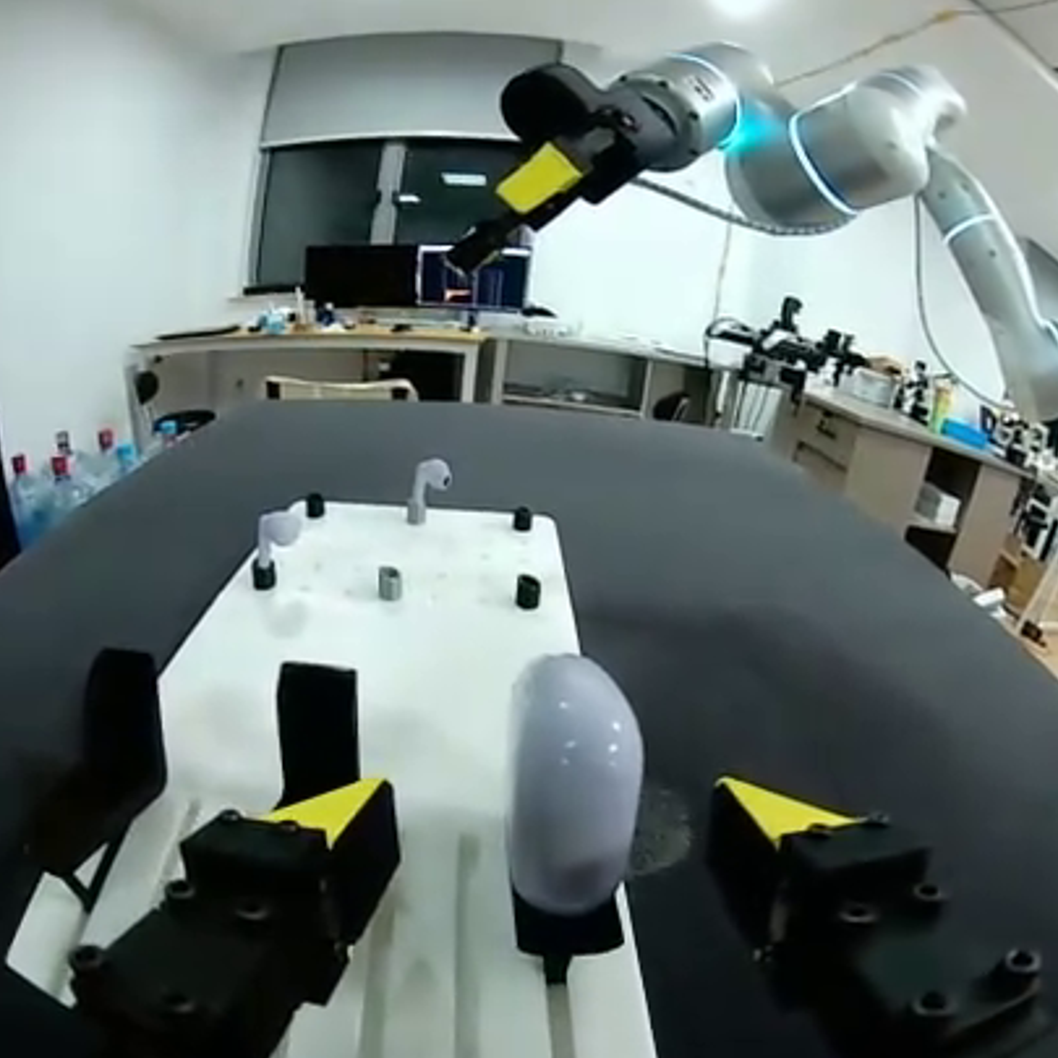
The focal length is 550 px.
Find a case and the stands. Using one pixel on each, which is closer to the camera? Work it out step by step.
Case: pixel (570, 774), depth ≈ 8.9 cm
Stands: pixel (320, 730), depth ≈ 12.4 cm
Depths: 8.9 < 12.4
Closer to the camera: case
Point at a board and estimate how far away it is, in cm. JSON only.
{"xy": [408, 628], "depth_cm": 21.5}
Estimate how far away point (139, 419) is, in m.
1.890
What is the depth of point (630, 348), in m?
2.171
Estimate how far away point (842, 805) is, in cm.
16.1
